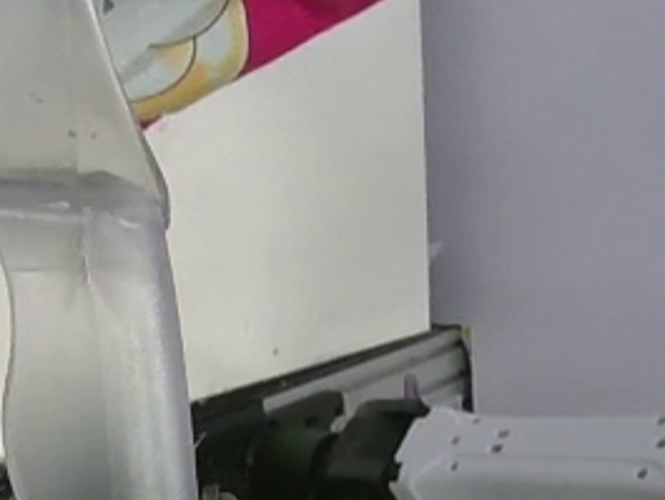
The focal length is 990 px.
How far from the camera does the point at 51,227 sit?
0.129 m

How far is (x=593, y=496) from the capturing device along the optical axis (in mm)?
521

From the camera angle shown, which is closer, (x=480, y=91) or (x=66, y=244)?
(x=66, y=244)

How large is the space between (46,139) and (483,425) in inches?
19.31

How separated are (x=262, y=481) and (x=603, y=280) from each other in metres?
0.358

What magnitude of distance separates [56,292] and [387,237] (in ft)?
2.399

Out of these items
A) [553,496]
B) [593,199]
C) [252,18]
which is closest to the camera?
[252,18]

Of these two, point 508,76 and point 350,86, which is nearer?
point 350,86

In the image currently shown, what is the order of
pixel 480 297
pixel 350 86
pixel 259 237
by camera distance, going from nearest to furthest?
pixel 259 237 → pixel 350 86 → pixel 480 297

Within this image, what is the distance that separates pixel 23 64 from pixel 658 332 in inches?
30.92

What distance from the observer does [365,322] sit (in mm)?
825

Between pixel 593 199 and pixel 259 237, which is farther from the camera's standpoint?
pixel 593 199

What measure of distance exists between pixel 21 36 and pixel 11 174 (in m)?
0.018

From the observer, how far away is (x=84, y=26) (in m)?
0.133

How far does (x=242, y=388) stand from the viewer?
27.45 inches

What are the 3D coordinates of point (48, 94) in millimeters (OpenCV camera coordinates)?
(-38, -21, 131)

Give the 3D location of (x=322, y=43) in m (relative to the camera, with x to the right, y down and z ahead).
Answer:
(-0.011, -0.153, 0.776)

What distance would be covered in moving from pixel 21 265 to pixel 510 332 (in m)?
0.823

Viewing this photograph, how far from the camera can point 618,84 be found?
84.7 centimetres

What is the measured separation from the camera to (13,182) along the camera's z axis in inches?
5.13

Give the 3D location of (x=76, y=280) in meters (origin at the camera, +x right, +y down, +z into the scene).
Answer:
(-0.033, 0.004, 0.126)

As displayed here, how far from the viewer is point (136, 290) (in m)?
0.128

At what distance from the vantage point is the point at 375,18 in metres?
0.834
